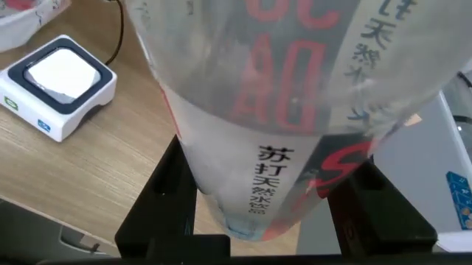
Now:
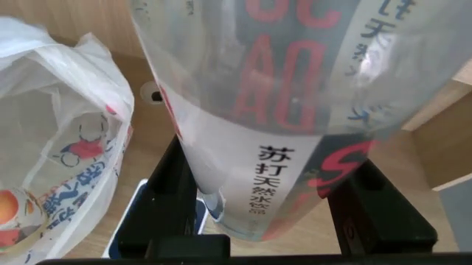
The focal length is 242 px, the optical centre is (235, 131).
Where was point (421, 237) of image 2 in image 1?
on the gripper
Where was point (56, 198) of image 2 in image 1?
out of view
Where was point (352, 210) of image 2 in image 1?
on the gripper
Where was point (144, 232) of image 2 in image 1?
on the gripper
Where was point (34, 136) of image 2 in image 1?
out of view
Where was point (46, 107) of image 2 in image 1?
out of view
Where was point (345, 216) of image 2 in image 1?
on the gripper
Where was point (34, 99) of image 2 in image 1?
out of view
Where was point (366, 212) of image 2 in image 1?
on the gripper
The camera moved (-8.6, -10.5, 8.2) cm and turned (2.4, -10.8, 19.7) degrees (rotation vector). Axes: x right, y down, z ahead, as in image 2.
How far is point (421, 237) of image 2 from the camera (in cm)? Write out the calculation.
Match in image 1: it moves with the camera, so can't triangulate
Depth ≈ 6.7 cm
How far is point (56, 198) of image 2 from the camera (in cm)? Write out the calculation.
Match in image 1: out of view, so can't triangulate
Depth ≈ 32.7 cm
